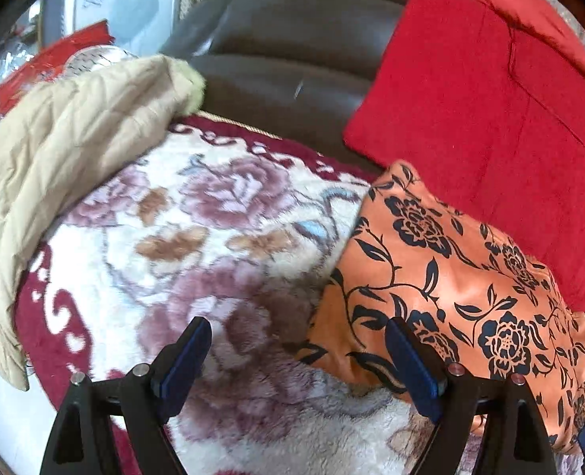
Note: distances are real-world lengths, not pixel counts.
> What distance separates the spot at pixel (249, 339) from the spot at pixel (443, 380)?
4.6 in
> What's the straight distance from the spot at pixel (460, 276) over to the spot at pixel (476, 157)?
9.8 in
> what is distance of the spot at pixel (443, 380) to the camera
2.3 in
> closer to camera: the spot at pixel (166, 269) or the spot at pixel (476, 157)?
the spot at pixel (166, 269)
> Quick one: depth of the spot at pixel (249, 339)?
5.7 in
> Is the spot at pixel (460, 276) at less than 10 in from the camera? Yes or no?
yes
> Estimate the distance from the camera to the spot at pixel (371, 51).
12.6 in
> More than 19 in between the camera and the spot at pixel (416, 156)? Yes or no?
no
